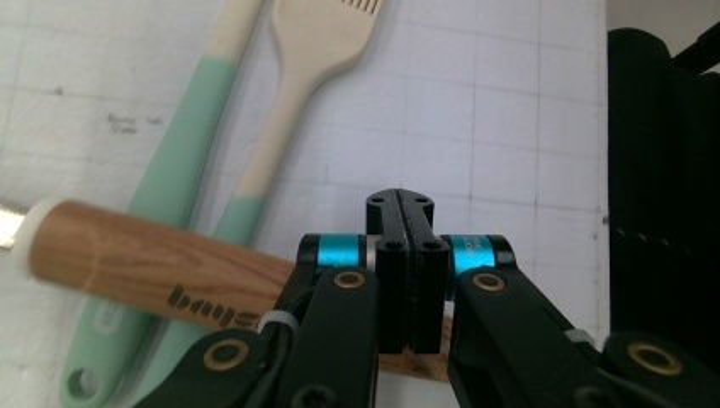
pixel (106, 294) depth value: 8.5cm
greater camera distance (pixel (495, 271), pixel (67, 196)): Pixel (67, 196)
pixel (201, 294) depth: 8.7cm
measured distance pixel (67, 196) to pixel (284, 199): 6.4cm
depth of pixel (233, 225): 10.8cm
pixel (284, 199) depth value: 11.6cm
